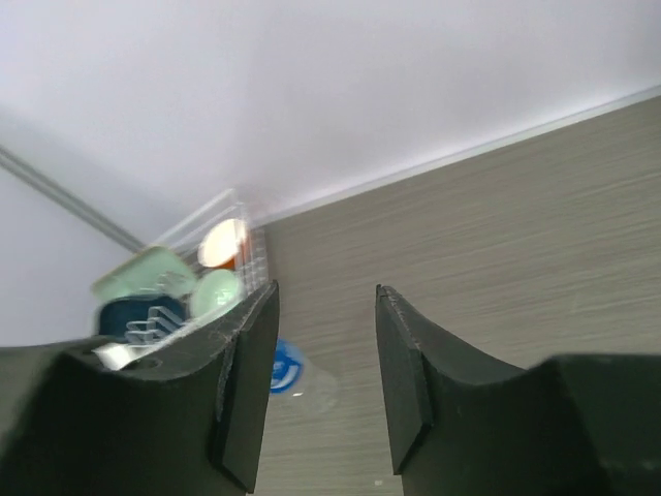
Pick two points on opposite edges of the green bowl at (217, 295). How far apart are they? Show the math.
Actual span: about 10.9 cm
Edges: (190, 312), (237, 277)
Apparent span = sqrt((237 - 190)^2 + (312 - 277)^2) = 59 px
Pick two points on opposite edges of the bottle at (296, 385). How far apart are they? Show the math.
Actual span: about 5.9 cm
Edges: (287, 402), (311, 363)
Apparent span = sqrt((311 - 287)^2 + (402 - 363)^2) = 46 px
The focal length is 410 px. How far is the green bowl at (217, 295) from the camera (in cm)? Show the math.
Distance = focal length * actual span / apparent span = 410 * 10.9 / 59 = 75.7 cm
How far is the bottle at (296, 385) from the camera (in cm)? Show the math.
Distance = focal length * actual span / apparent span = 410 * 5.9 / 46 = 52.6 cm
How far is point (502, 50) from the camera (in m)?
0.605
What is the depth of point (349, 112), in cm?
70.7
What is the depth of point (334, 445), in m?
0.561
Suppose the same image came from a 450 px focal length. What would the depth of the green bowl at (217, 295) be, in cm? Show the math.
Distance = focal length * actual span / apparent span = 450 * 10.9 / 59 = 83.1 cm
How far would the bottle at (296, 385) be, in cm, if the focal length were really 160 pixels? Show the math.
Distance = focal length * actual span / apparent span = 160 * 5.9 / 46 = 20.5 cm
